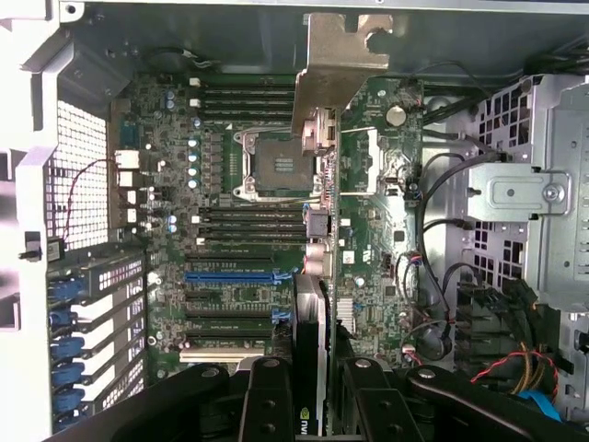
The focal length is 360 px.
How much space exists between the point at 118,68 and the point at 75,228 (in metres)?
0.133

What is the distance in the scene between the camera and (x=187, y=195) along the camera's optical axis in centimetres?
37.2

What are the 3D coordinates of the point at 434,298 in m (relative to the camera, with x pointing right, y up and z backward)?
(0.151, -0.079, -0.386)

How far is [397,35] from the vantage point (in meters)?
0.272

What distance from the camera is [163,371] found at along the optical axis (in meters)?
0.382

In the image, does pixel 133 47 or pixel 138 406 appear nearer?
pixel 138 406

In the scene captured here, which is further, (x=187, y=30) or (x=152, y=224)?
(x=152, y=224)

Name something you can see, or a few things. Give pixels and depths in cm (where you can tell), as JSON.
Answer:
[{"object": "metal drive cage", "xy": [524, 193], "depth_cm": 29.7}, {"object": "gpu", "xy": [329, 74]}, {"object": "CPU socket", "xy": [277, 167], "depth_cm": 37.0}]

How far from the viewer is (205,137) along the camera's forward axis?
1.206ft

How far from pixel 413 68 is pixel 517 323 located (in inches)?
9.87

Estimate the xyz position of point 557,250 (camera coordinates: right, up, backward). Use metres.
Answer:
(0.222, -0.022, -0.301)

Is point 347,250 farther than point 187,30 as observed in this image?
Yes

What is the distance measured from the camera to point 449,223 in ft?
1.287

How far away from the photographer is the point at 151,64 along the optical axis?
1.108 feet

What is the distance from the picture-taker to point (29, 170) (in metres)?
0.220

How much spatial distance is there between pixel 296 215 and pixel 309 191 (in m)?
0.028

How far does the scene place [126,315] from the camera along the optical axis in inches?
13.17

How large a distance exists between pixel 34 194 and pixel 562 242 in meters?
0.395
